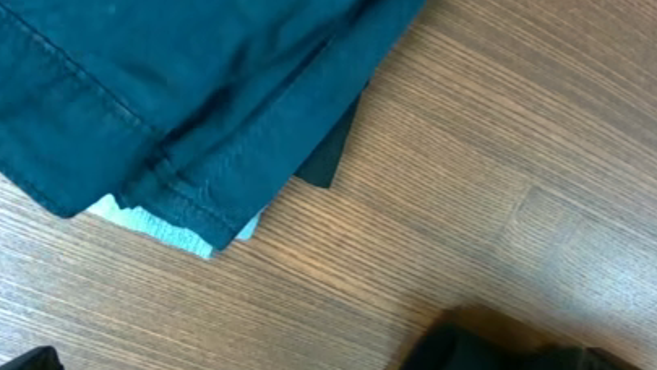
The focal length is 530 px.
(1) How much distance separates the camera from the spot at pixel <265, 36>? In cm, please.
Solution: It's about 17 centimeters away.
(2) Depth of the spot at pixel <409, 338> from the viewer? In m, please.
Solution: 0.28 meters or so.
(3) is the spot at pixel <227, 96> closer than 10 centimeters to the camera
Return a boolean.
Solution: false
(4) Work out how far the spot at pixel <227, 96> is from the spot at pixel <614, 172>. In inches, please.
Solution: My estimate is 9 inches.
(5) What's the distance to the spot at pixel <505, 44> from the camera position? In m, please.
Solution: 0.26 meters.
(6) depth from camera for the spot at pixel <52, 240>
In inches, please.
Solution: Roughly 10 inches from the viewpoint.
